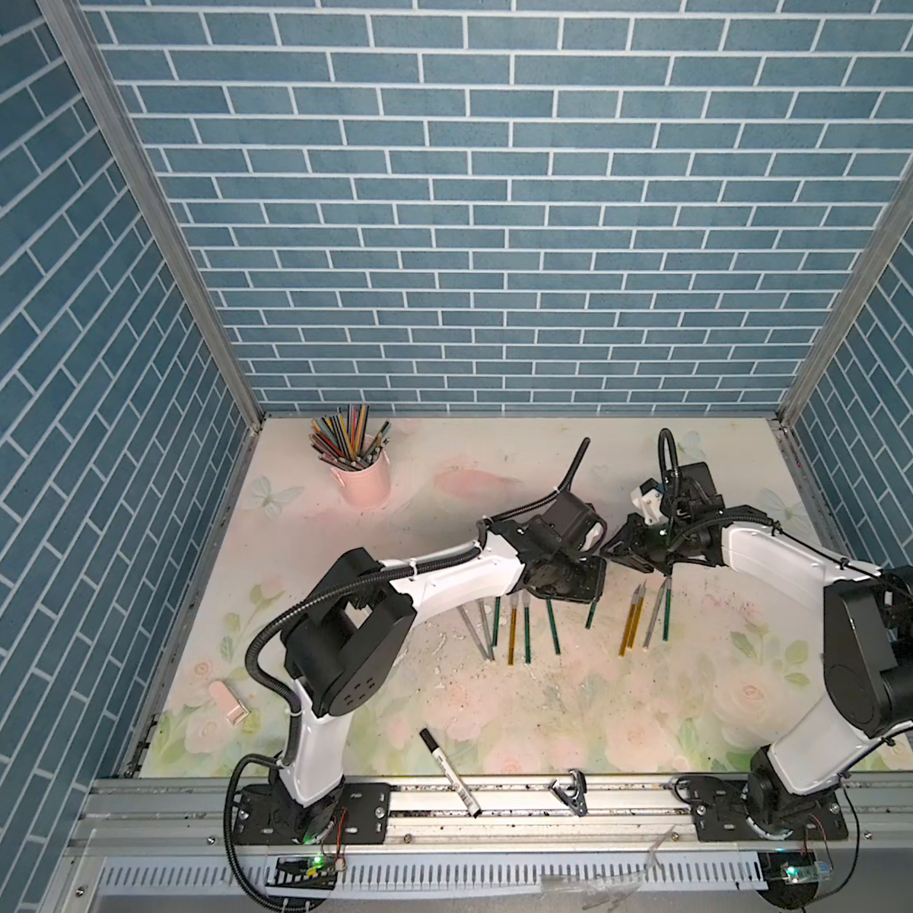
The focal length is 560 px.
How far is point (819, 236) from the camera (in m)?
0.959
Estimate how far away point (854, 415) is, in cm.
105.9
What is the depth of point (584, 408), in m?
1.261
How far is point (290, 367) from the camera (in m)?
1.176
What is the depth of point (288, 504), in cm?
108.5
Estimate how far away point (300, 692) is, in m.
0.536
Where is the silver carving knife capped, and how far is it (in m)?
(655, 619), 0.933 m
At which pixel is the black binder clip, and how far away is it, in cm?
(574, 796), 76.0 cm
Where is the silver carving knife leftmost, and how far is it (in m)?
(480, 628), 0.924 m
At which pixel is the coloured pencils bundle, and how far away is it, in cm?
(339, 439), 100.3 cm
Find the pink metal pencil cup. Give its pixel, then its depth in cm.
(370, 488), 103.4 cm
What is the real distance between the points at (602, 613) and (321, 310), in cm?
75.8
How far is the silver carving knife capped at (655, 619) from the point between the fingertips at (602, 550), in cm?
14.6
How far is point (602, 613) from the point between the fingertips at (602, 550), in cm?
11.0
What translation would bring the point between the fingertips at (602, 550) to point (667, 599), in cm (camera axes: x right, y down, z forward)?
11.7, 8.9, 2.7
